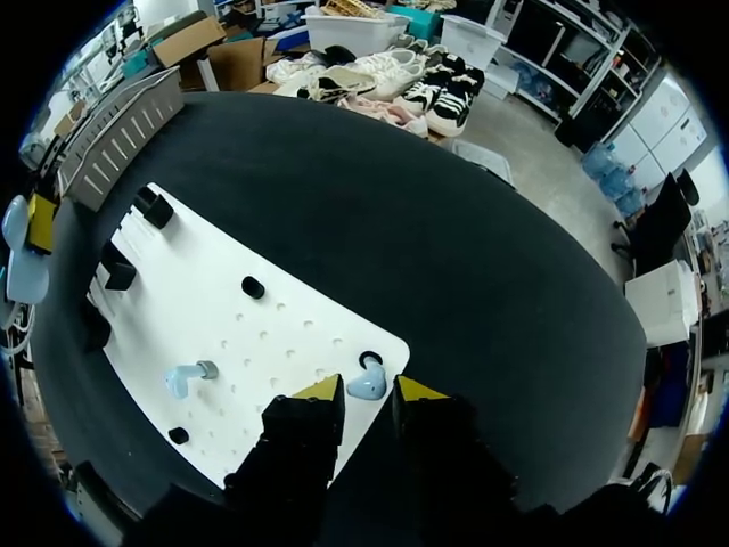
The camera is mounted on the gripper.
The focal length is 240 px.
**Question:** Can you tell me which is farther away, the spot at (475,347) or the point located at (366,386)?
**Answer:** The spot at (475,347)

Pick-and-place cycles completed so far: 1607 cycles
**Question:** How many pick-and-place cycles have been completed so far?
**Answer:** A total of 1607 cycles have been completed so far.

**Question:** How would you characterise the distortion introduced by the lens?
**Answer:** Strong, wide-angle fisheye distortion

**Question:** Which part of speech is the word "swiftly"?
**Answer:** An adverb

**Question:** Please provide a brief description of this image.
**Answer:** A gripper with yellow-tipped fingers is positioned over a white board holding small black and pale blue pieces on a dark table, with shoes and storage containers in the background.

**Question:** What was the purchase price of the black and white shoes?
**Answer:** The photo cannot tell

